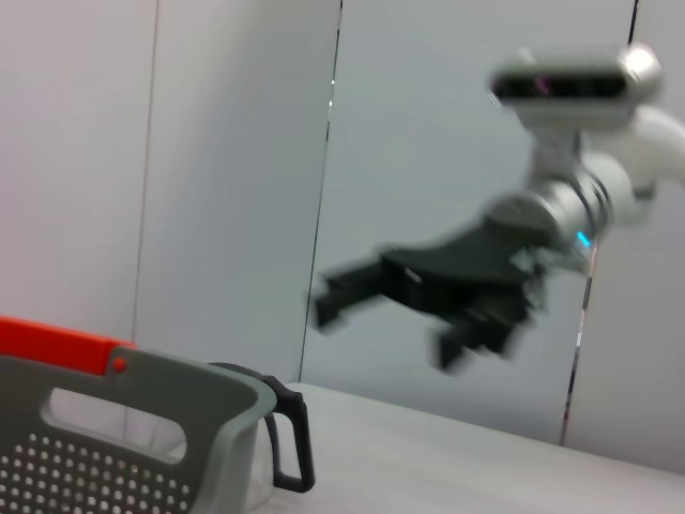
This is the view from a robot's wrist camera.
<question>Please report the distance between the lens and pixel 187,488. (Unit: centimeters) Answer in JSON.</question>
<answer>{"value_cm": 39.6}</answer>
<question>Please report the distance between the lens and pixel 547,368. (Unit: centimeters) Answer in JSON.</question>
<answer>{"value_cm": 91.7}</answer>
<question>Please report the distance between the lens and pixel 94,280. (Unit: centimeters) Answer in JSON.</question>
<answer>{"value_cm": 58.0}</answer>
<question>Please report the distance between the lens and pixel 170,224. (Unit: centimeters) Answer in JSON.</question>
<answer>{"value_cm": 66.5}</answer>
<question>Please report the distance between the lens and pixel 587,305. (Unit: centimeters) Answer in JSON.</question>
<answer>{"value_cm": 89.7}</answer>
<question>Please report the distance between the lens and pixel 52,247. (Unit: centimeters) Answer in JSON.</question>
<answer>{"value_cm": 53.0}</answer>
